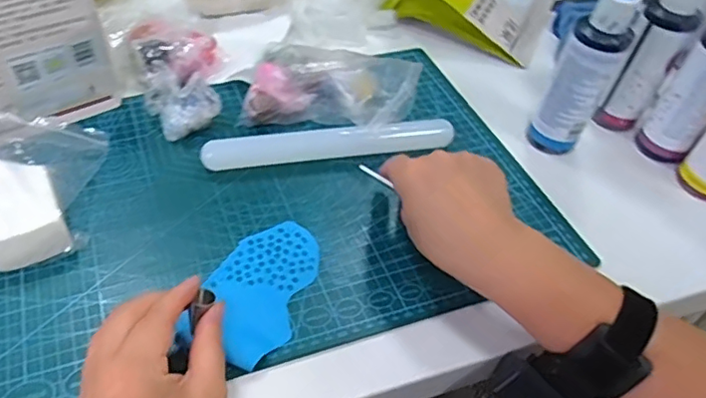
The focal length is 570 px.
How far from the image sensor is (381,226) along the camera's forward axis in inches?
17.99

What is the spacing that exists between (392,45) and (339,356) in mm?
384

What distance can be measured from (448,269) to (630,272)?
0.712ft

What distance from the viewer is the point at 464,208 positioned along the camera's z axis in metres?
0.373

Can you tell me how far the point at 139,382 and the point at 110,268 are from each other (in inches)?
5.78

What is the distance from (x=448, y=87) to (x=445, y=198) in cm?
24.8

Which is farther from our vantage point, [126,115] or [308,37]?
[308,37]

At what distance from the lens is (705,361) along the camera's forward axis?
1.107 feet

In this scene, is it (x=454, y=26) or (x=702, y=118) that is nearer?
(x=702, y=118)

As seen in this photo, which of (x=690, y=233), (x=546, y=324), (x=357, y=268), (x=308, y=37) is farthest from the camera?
(x=308, y=37)

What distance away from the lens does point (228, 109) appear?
52.7cm

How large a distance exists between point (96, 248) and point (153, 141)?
0.396ft

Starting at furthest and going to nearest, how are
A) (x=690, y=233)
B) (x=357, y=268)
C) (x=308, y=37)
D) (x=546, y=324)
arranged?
(x=308, y=37), (x=690, y=233), (x=357, y=268), (x=546, y=324)

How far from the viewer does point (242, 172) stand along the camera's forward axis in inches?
18.73

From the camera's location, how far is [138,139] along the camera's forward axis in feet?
1.603

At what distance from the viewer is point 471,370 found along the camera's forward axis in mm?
395

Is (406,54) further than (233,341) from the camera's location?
Yes

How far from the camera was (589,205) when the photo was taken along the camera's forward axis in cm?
52.3

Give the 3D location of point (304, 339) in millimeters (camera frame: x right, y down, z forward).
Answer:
(-33, 94, 380)

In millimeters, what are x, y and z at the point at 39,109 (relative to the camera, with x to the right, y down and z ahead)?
(-268, -77, 465)

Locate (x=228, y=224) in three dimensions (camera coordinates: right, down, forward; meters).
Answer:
(-0.097, 0.020, 0.436)

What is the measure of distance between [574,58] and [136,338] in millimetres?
393

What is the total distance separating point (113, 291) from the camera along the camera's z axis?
1.264ft
